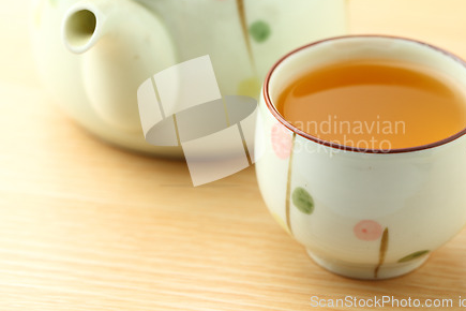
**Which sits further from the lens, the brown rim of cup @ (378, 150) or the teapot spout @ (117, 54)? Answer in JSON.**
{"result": "teapot spout"}

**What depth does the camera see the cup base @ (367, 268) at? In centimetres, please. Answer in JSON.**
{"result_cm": 46.0}

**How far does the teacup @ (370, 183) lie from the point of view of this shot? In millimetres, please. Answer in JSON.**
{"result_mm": 423}

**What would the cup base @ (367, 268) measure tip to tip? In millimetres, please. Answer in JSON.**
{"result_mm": 45}

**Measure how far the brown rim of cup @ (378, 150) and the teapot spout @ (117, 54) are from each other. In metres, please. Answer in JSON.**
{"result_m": 0.129}

